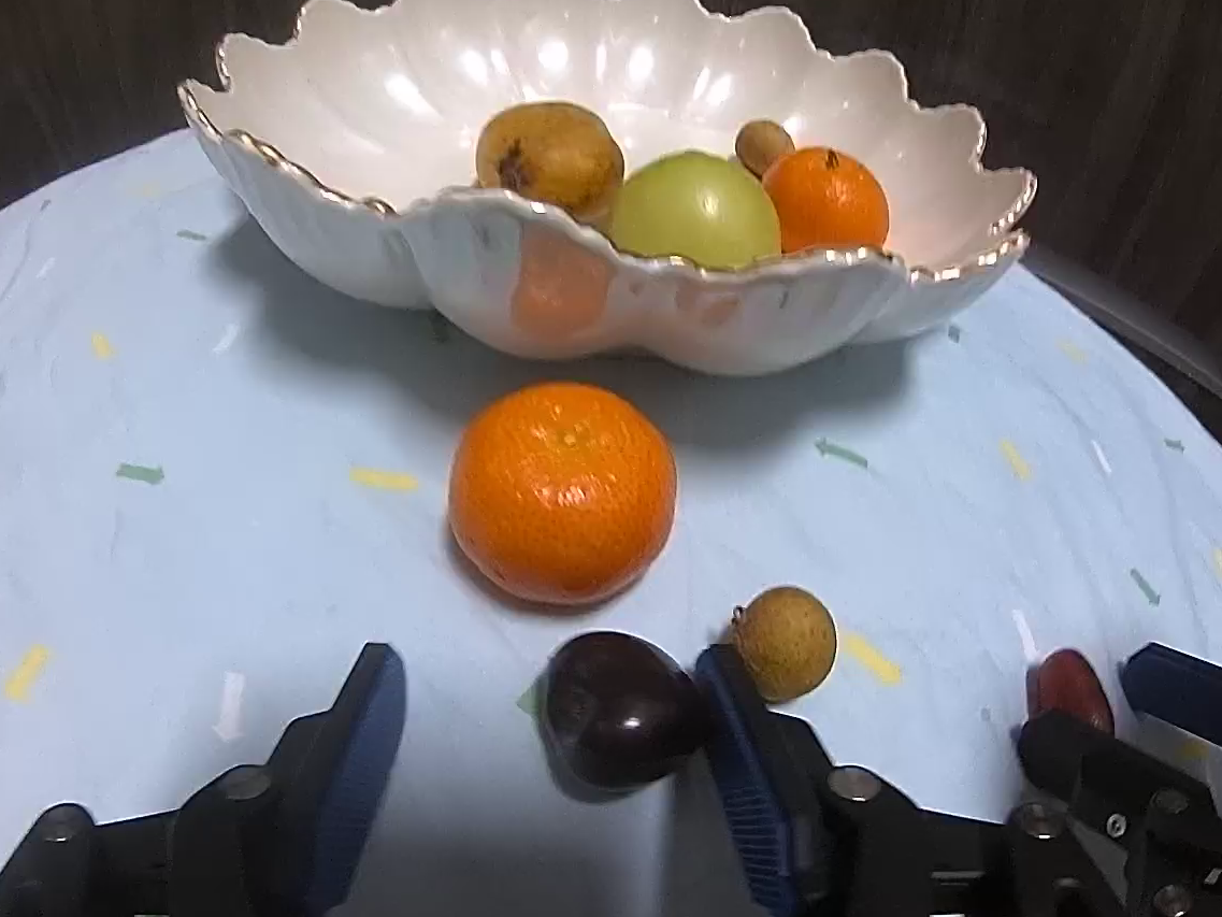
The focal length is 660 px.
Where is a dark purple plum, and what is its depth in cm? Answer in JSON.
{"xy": [623, 711], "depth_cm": 10.1}
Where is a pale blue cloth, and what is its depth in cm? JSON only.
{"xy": [19, 512], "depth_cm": 13.5}
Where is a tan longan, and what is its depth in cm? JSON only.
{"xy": [785, 643], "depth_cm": 11.4}
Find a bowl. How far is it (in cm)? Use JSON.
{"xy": [385, 82], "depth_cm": 24.2}
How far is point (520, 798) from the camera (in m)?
0.112
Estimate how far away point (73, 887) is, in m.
0.051
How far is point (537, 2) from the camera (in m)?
0.266
